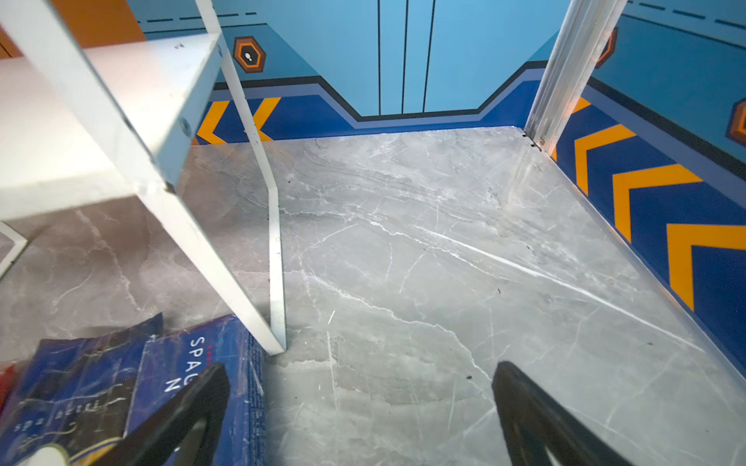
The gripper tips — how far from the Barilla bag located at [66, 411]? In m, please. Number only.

0.204

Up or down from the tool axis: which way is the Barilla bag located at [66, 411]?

down

